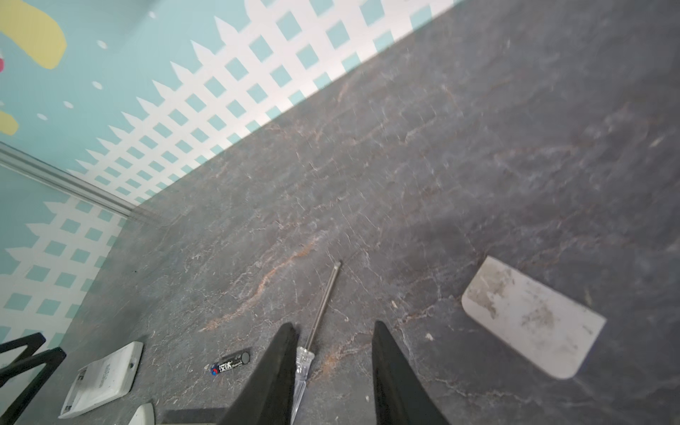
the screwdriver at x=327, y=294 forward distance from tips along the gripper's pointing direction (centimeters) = 9.4
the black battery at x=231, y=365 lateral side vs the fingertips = left
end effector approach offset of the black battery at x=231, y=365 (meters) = 0.075
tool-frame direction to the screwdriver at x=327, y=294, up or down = down
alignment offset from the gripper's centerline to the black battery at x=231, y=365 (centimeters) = 9.5 to the left, 14.1 down
